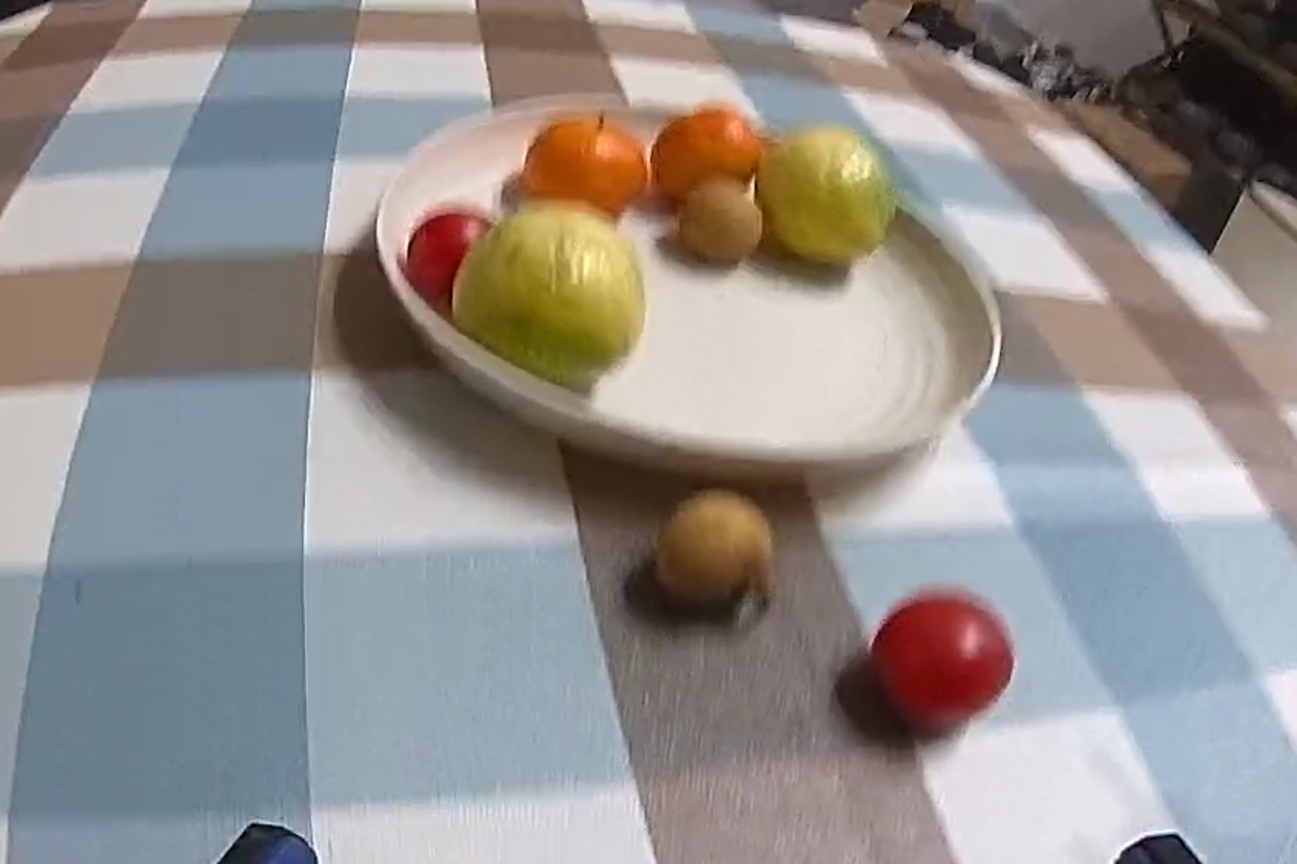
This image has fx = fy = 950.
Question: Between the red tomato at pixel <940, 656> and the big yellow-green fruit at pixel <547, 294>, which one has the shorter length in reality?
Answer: red tomato

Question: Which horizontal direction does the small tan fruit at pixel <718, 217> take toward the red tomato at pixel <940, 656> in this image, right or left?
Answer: right

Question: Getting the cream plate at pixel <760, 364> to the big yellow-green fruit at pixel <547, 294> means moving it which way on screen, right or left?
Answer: left

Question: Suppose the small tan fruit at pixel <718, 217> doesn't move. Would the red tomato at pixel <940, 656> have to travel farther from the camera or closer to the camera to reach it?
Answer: farther

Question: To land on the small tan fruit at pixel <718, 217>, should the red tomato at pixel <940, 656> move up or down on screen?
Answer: up

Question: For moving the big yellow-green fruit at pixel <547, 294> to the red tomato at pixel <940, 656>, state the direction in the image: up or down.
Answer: down

